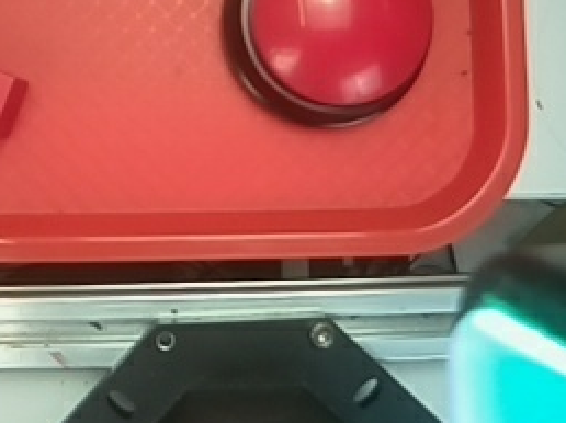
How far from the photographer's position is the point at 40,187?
0.298 meters

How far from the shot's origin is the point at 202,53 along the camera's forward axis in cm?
30.7

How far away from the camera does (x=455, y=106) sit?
0.325 metres

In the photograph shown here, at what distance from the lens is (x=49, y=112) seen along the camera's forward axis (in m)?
0.298

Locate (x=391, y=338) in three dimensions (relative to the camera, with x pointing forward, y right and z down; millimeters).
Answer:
(326, 46, 54)

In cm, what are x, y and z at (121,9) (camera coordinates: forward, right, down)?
(30.1, -6.8, -8.6)

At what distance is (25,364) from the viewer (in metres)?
0.296

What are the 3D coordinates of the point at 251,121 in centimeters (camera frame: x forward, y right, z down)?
(31.1, -1.3, -3.8)

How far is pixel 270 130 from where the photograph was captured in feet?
1.026

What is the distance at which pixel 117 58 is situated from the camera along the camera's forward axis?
0.301 metres

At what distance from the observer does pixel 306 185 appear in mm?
316

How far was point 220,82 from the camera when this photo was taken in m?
0.309
